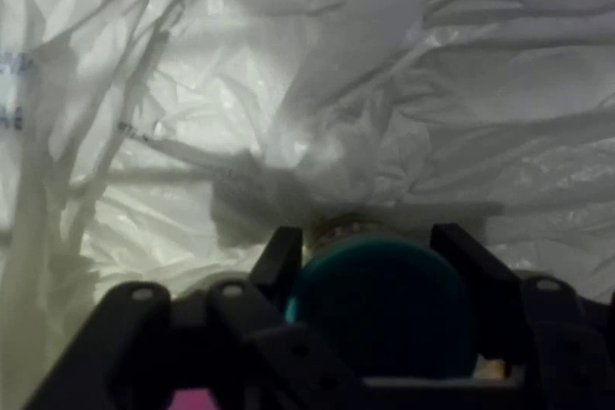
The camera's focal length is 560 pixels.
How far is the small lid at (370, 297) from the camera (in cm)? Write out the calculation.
Physical span ≈ 4.6 cm
Edges: (297, 277), (475, 327)
Apparent span = √((475 - 297)² + (327 - 277)²) = 185 px
Depth = focal length × physical span / apparent span = 560 × 4.6 / 185 = 13.9 cm
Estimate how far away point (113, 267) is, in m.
0.188
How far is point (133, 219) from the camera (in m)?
0.179
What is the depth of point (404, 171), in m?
0.175
